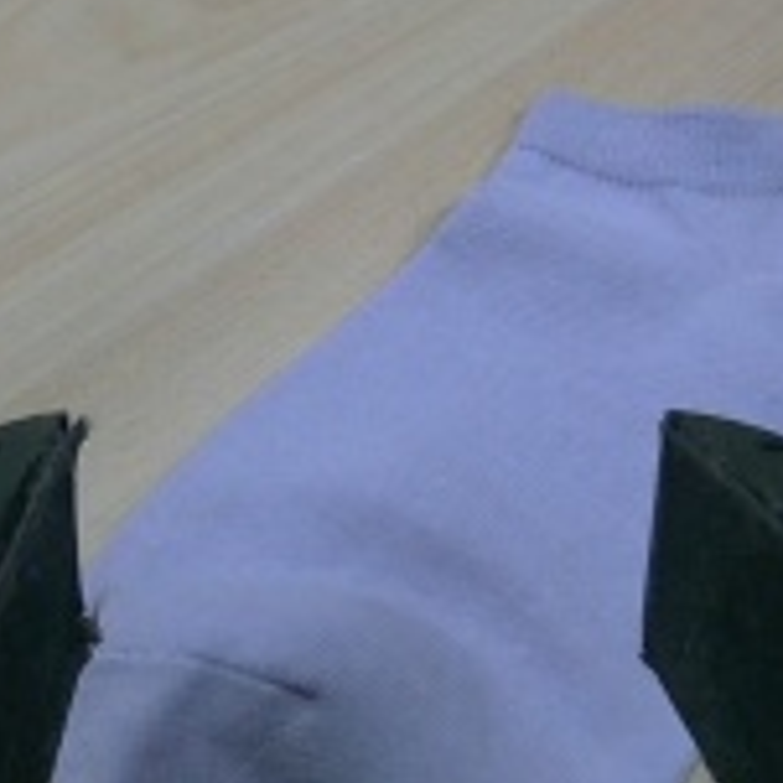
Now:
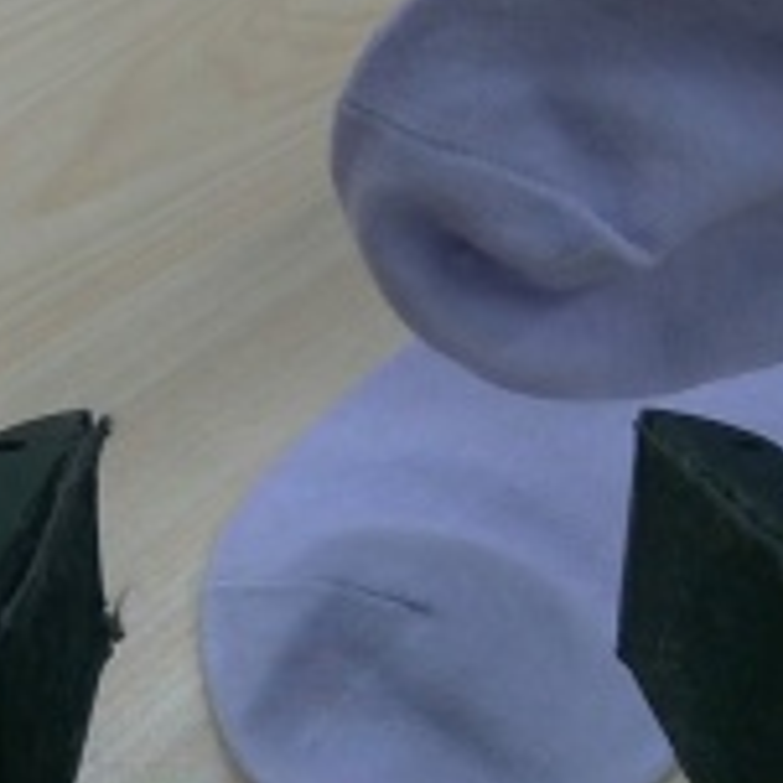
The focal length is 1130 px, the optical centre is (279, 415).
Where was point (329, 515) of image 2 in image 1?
[208, 565]
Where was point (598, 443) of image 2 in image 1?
[528, 472]
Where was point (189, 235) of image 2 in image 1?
[58, 223]
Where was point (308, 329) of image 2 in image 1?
[193, 336]
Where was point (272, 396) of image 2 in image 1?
[147, 418]
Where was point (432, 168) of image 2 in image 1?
moved
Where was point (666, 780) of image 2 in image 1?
out of view
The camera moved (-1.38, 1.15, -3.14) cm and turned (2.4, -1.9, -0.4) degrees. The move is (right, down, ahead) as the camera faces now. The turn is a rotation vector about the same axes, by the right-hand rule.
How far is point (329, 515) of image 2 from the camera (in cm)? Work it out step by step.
In image 1: (208, 565)
Lens distortion: small
With the camera's turn undone = (208, 565) rotated by (-2.4, 1.9, 0.4) degrees = (244, 613)
Disparity in y = 613 - 515 = 98 px
Pixels from centre = 613 - 415 = 198 px
Depth = (focal length · move down - pixels from centre · move ahead) / disparity = (1130 · 1.15 - 198 · (-3.14)) / 98 = (1299.5 - (-621.72)) / 98 = 1921.22 / 98 = 19.6 cm
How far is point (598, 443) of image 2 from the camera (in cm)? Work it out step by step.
In image 1: (528, 472)
Lens distortion: small
With the camera's turn undone = (528, 472) rotated by (-2.4, 1.9, 0.4) degrees = (568, 522)
Disparity in y = 522 - 443 = 79 px
Pixels from centre = 522 - 415 = 107 px
Depth = (focal length · move down - pixels from centre · move ahead) / disparity = (1130 · 1.15 - 107 · (-3.14)) / 79 = (1299.5 - (-335.98)) / 79 = 1635.48 / 79 = 20.7 cm
